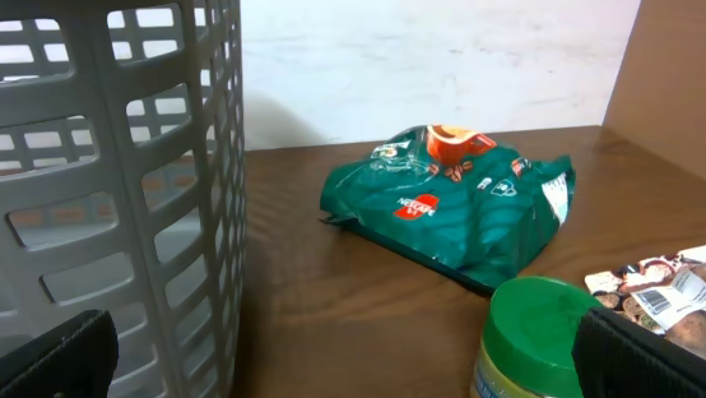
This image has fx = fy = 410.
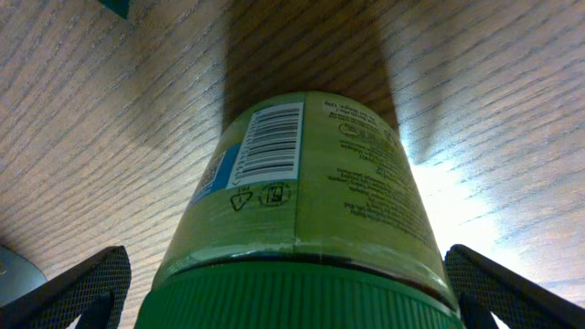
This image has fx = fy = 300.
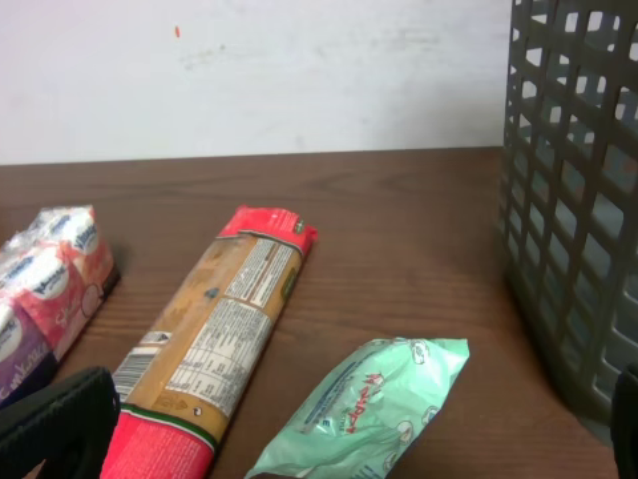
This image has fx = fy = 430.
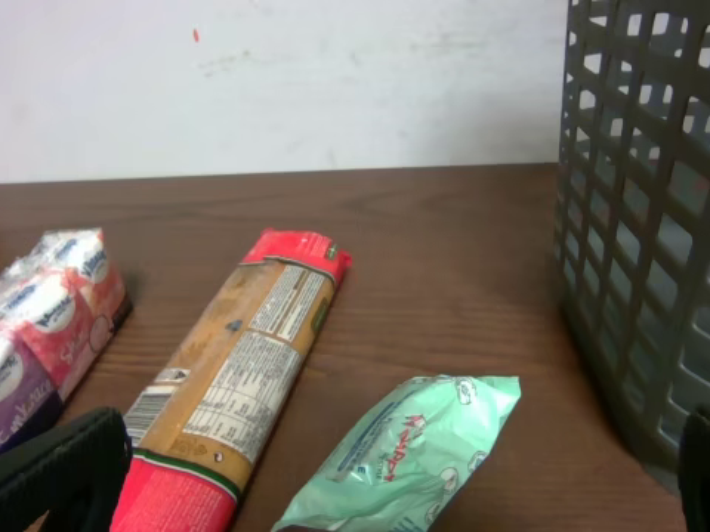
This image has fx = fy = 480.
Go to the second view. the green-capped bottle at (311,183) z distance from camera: 3 inches.
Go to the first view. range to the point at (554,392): 8 inches.
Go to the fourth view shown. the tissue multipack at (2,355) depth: 11 inches.
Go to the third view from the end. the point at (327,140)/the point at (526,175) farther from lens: The point at (526,175).
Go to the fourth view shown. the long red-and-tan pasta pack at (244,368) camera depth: 12 inches.
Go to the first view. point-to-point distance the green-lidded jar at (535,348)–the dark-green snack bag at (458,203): 7 inches.
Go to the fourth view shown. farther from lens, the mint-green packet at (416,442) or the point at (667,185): The mint-green packet at (416,442).
